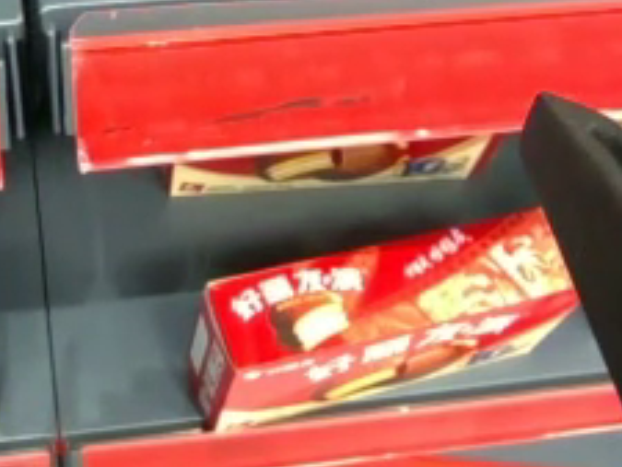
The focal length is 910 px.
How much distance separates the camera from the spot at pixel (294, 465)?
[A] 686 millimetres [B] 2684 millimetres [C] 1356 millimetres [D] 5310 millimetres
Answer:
A
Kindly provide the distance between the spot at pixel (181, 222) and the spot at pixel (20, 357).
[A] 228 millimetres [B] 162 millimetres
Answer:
B
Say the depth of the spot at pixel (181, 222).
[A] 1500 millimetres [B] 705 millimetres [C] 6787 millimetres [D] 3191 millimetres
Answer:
B
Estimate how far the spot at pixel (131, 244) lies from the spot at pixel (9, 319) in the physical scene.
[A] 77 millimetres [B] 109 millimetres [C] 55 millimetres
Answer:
B
